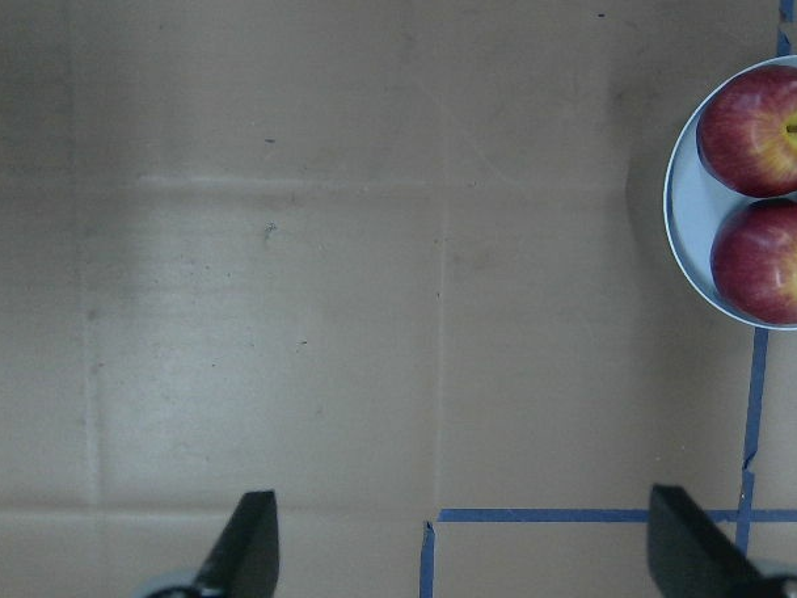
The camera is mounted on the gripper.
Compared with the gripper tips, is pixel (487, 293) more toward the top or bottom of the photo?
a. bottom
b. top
b
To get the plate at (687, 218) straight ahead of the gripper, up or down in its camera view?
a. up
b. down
a
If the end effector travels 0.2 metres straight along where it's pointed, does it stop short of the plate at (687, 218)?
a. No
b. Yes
b
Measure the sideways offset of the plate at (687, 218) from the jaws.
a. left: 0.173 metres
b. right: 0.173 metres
b
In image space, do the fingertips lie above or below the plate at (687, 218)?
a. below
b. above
a
